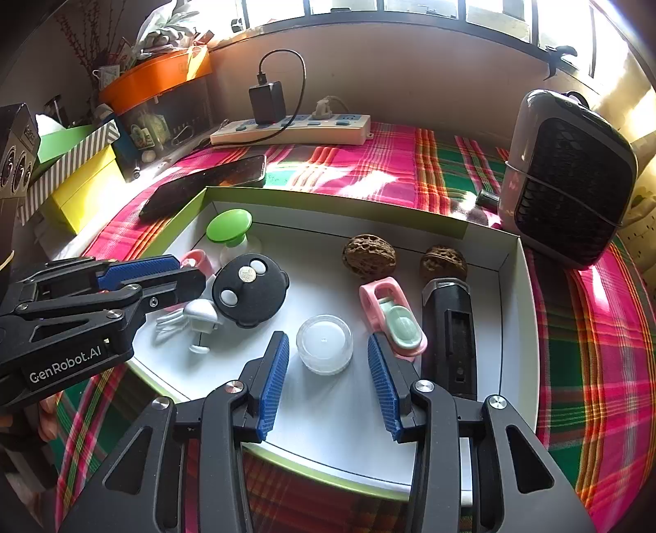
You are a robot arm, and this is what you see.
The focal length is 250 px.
How far off is the spot at pixel (345, 270) from whoever took this picture (centimeters)?

About 16.3 cm.

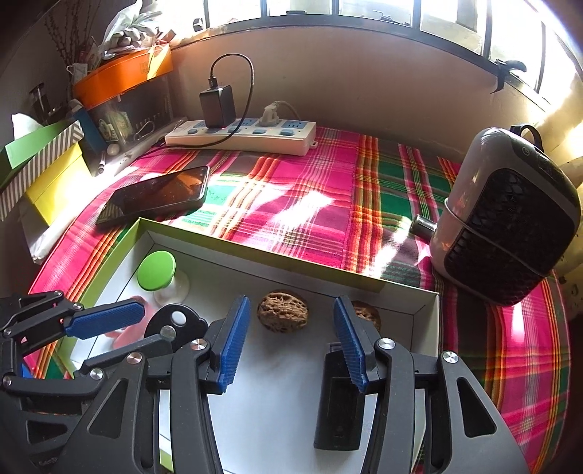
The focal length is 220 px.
How far off is the spot at pixel (442, 342) from whoever took this picture (centimeters)?

About 12.9 cm.

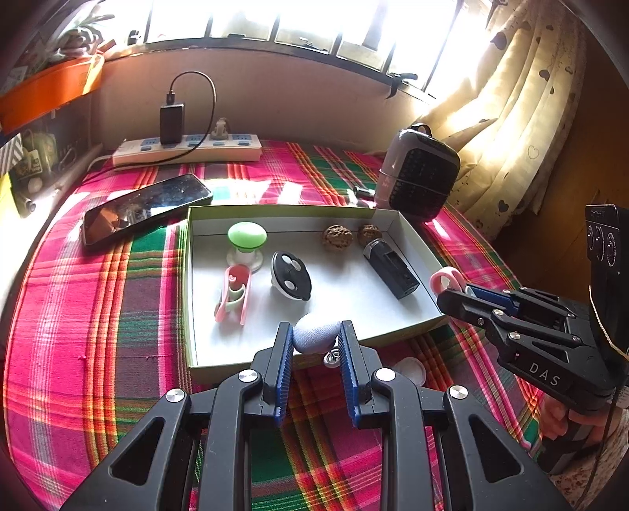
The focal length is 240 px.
How far off is the spot at pixel (409, 298) from whoever took this picture (centimeters)?

About 23.8 cm.

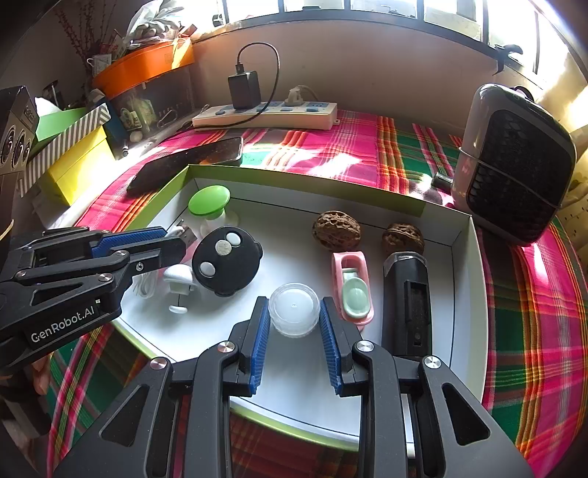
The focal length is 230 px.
How far off is the spot at pixel (343, 163) from whoever took this picture (centimeters)?

About 23.2 cm.

